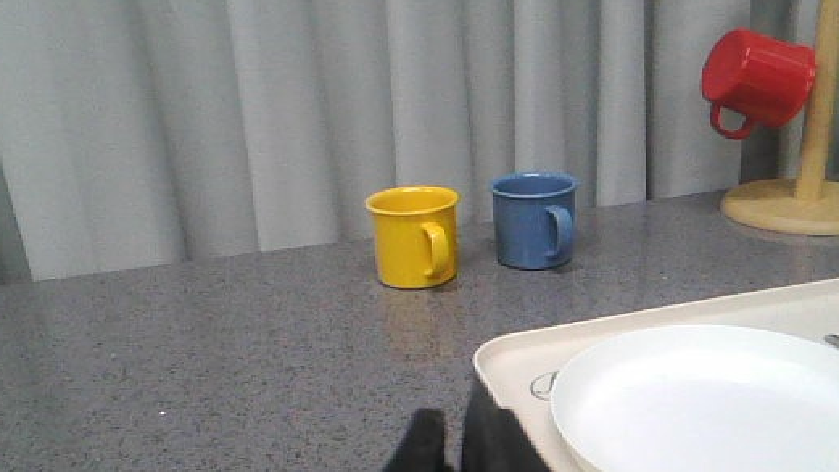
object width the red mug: 9.4 cm
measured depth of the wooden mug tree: 76.0 cm
